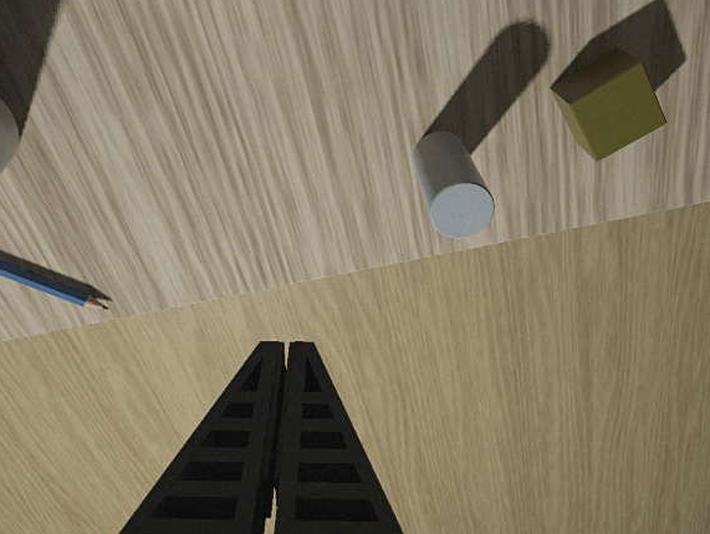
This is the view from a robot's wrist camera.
Depth of the pencil near (20, 275) from the viewer? Reply in plain English.
Relative to the camera, the pencil near (20, 275) sits at a depth of 14.0in.
how much deeper in the frame is point (631, 313) than the block near (609, 103)
Reply in plain English.
From the camera, point (631, 313) is more distant than the block near (609, 103) by 37.1in.
I need to know: is the cylinder near (451, 186) over 20in from the camera?
no
